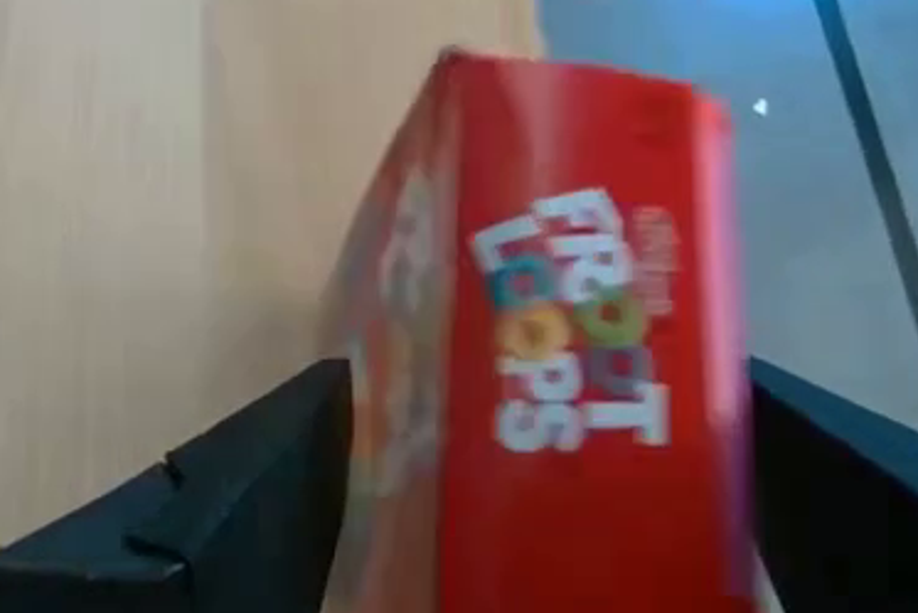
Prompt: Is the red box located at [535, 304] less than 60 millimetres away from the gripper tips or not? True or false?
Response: true

